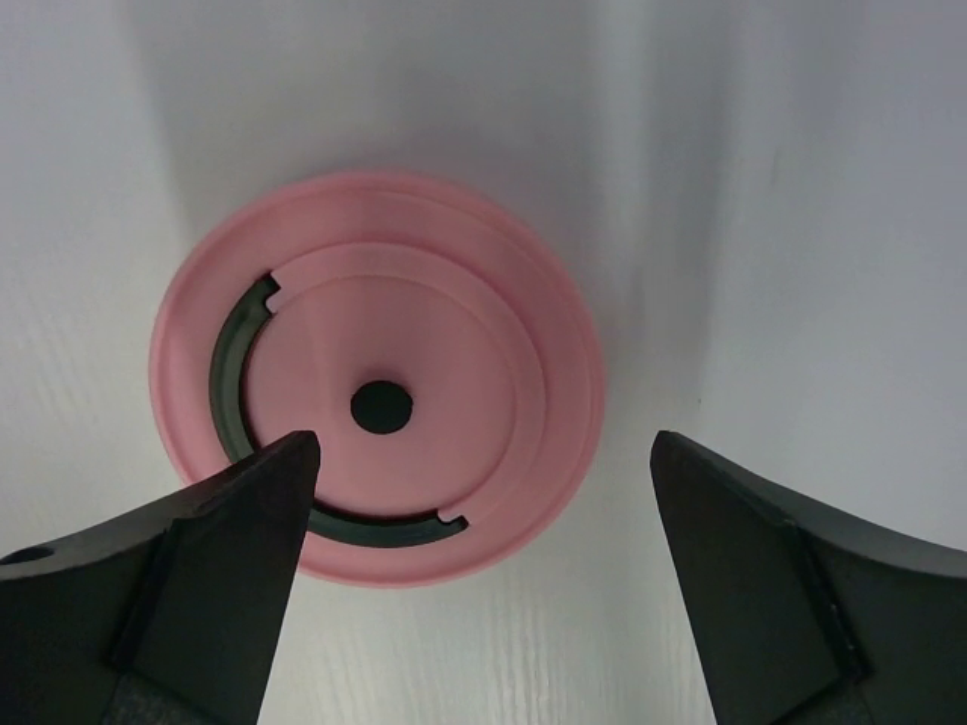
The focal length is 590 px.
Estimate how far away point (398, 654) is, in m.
0.22
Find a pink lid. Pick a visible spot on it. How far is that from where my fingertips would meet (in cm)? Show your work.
Where the fingertips would meet: pixel (482, 446), depth ≈ 14.9 cm
Pink lid: pixel (417, 333), depth ≈ 15.1 cm
Forward = object depth - fingertip depth = 15.1 - 14.9 = 0.2 cm
Right of the fingertips ≈ -1.7 cm
Down from the fingertips ≈ -2.9 cm
Distance = √(forward² + right² + down²) = √(0.2² + (-1.7)² + (-2.9)²) = 3.4 cm
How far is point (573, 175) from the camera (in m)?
0.16
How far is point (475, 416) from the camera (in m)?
0.16
